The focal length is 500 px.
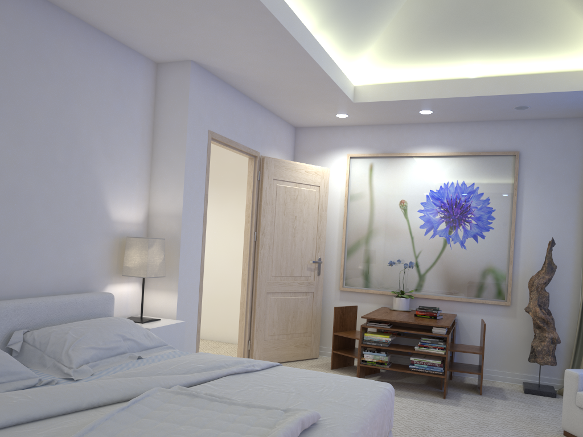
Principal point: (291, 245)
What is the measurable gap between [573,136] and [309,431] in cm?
412

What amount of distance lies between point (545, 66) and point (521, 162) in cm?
99

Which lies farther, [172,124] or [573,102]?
[573,102]

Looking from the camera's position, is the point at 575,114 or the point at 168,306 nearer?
the point at 168,306

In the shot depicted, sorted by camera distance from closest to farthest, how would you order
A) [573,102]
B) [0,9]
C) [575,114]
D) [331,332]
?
1. [0,9]
2. [573,102]
3. [575,114]
4. [331,332]

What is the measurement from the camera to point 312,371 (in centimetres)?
275

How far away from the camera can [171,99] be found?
3749 mm

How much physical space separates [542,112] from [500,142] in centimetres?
46

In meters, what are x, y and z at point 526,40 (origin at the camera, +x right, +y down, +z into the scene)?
(1.82, -1.59, 3.89)

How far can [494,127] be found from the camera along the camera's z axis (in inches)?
192

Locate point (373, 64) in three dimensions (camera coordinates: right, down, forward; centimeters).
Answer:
(72, -160, 443)

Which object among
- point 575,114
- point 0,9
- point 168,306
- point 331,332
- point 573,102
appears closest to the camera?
point 0,9

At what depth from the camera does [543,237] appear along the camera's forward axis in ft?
15.4

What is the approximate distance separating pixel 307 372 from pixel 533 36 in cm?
311

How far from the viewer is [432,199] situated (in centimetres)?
507

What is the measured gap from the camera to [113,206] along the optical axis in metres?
3.45

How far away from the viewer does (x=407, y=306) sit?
16.3 feet

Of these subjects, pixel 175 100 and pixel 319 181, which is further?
pixel 319 181

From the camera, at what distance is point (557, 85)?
155 inches

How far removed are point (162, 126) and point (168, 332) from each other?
5.03 feet

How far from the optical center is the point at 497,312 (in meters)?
4.83

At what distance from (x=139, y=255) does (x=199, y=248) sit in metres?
0.60

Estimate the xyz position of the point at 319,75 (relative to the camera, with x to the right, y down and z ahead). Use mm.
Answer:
(212, -1306, 3879)
